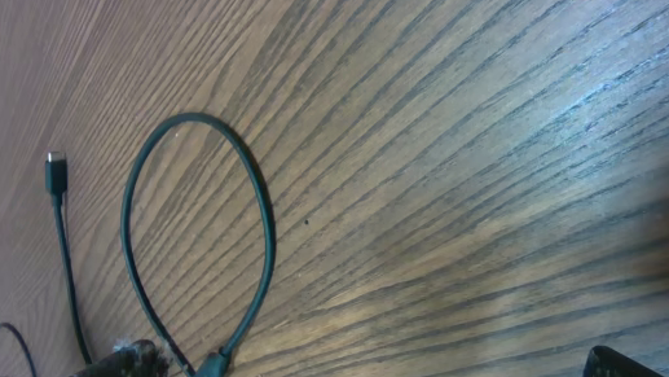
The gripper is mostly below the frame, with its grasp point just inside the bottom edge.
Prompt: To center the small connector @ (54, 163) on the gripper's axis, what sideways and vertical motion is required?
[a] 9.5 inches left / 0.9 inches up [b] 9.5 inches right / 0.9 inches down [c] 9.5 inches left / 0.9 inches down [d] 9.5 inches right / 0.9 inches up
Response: c

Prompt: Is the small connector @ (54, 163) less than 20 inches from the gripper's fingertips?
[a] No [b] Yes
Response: b

